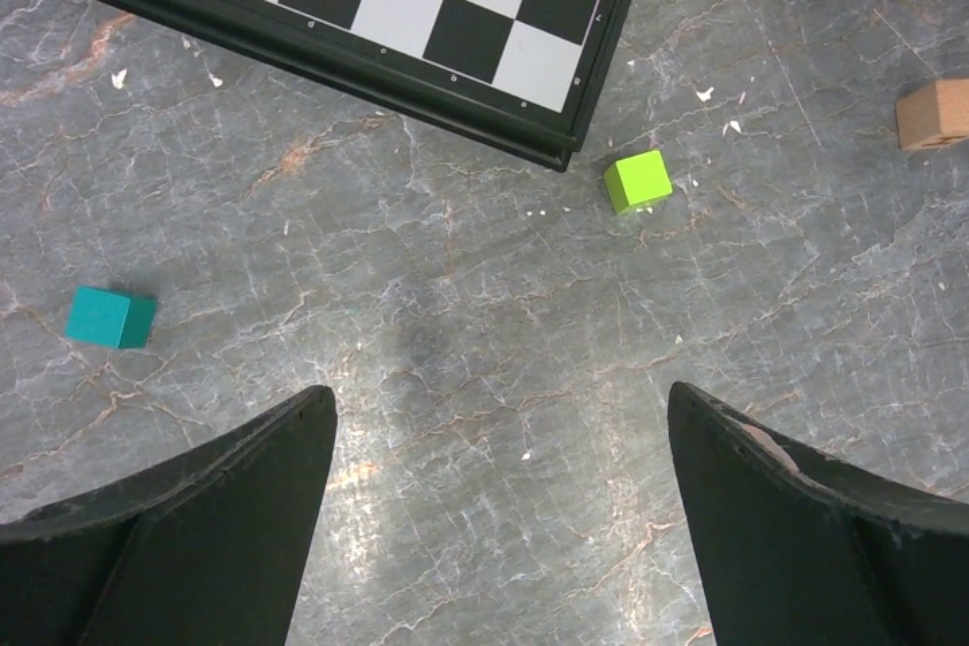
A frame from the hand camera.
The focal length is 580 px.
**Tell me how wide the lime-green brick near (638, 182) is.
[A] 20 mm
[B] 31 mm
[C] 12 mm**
[B]

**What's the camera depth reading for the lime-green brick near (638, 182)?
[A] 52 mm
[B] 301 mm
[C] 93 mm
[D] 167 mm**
[B]

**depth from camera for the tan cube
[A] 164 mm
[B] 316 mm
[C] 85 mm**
[B]

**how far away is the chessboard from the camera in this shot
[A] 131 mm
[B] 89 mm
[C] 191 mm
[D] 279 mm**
[D]

